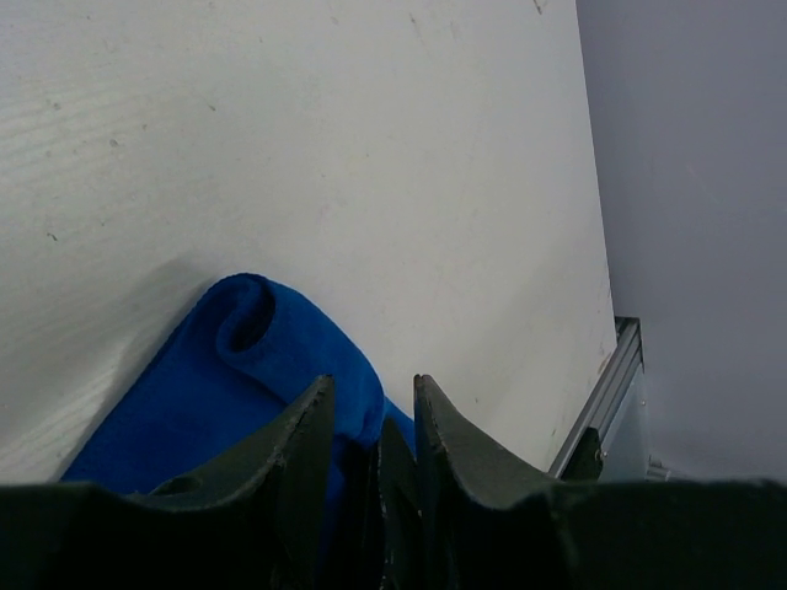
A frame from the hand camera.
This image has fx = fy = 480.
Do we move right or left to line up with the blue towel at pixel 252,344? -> Left, I think.
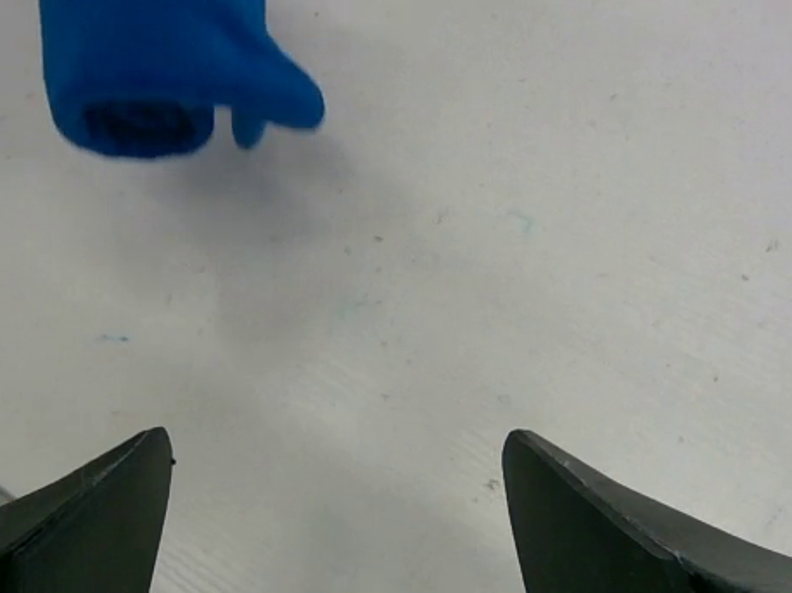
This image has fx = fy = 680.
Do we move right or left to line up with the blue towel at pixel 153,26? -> Left, I think.
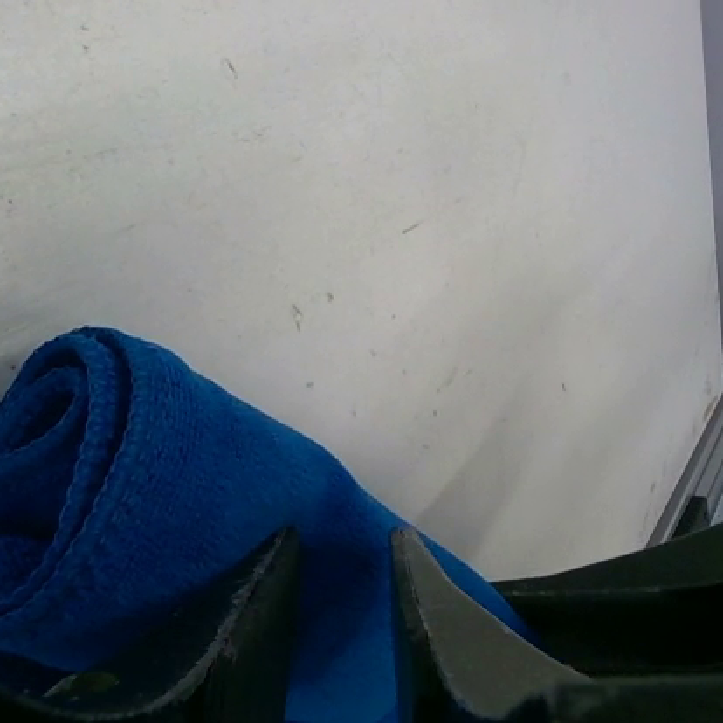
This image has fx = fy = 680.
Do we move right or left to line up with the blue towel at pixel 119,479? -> Left, I think.
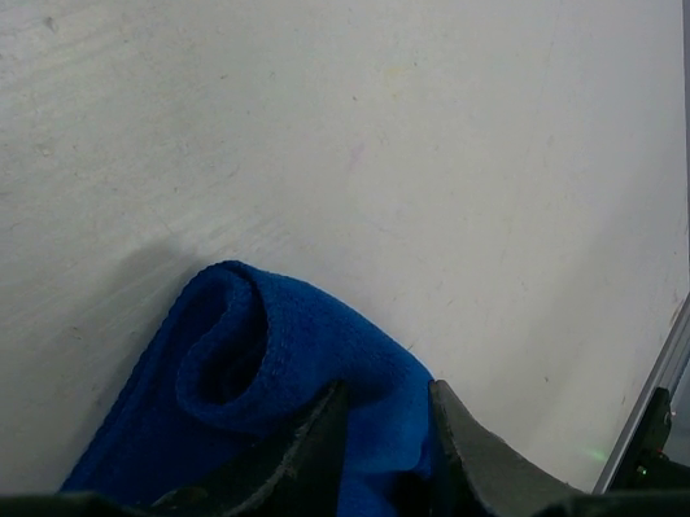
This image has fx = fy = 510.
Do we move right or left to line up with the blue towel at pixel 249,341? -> Left, I think.
